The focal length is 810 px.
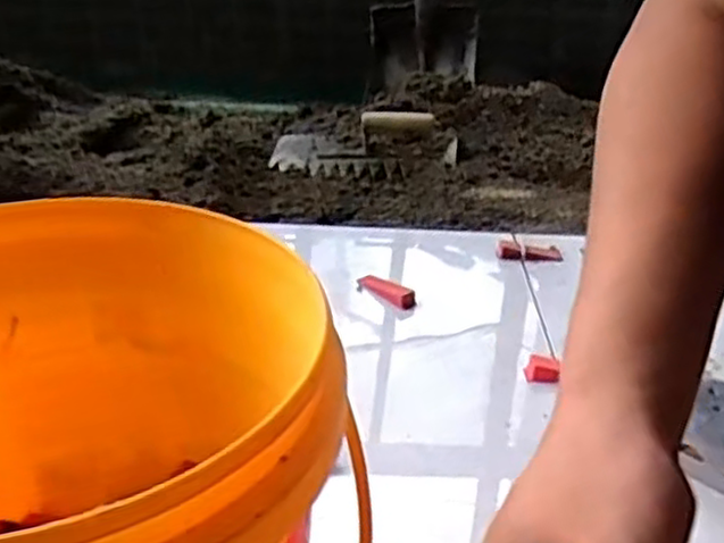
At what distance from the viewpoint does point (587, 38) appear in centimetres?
181.7

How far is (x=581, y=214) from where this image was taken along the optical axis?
3.406 ft

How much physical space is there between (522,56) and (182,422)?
1.44 meters

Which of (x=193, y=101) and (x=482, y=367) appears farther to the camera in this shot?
(x=482, y=367)

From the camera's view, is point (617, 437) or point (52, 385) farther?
point (52, 385)

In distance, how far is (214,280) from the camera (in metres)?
0.43

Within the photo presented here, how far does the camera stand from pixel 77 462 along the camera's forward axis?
0.48 metres

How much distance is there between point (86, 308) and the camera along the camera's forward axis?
45.5 cm

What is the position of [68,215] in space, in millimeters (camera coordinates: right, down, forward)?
(-154, -30, 431)

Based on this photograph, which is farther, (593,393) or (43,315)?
(43,315)

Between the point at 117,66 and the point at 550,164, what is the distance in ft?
3.10

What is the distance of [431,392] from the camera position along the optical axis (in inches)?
91.63

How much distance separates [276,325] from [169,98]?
135.9 cm

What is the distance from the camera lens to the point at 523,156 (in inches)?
48.57

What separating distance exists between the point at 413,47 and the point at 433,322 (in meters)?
0.90

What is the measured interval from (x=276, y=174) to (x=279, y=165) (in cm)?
2.8

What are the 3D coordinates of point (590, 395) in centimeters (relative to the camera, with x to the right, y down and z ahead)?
(8.4, 4.5, 29.6)

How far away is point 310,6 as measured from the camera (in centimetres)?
168.6

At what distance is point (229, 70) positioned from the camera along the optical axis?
1672 mm

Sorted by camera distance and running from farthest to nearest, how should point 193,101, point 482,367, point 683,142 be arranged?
point 482,367 → point 193,101 → point 683,142

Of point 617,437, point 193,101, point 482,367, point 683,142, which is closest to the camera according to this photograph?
point 617,437

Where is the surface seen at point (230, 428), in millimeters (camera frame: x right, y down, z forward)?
(-74, 88, 461)

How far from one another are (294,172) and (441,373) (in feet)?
4.04
